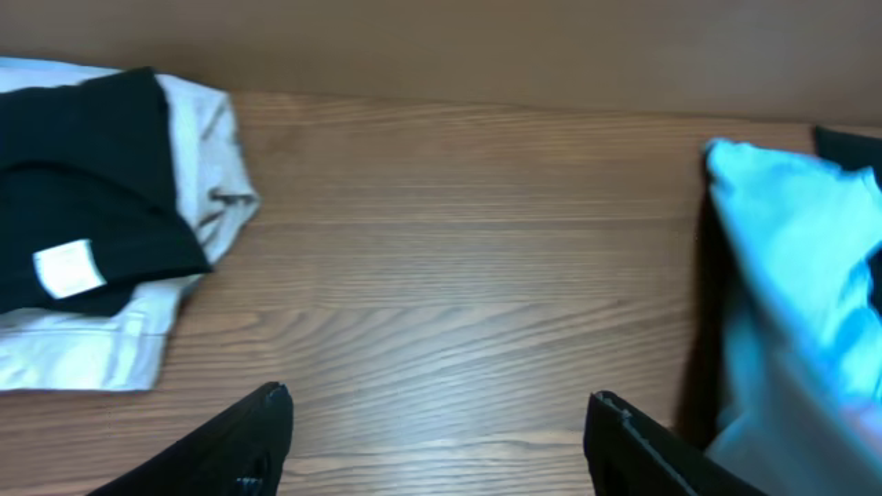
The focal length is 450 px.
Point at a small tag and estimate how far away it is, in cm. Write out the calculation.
Pixel: (69, 274)
Opposite edges: (60, 246), (76, 294)
Apparent size = √((76 - 60)² + (294 - 246)²) = 51 px
Actual size ≈ 3.2 cm
Distance = focal length · actual size / apparent size = 450 · 3.2 / 51 = 28.2 cm
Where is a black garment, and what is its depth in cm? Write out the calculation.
Pixel: (87, 167)
Opposite edges: (70, 86), (109, 315)
Apparent size = √((109 - 70)² + (315 - 86)²) = 232 px
Actual size ≈ 16.5 cm
Distance = focal length · actual size / apparent size = 450 · 16.5 / 232 = 32.0 cm
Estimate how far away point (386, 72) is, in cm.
47.9
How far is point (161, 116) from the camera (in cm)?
34.7
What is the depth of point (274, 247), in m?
0.426
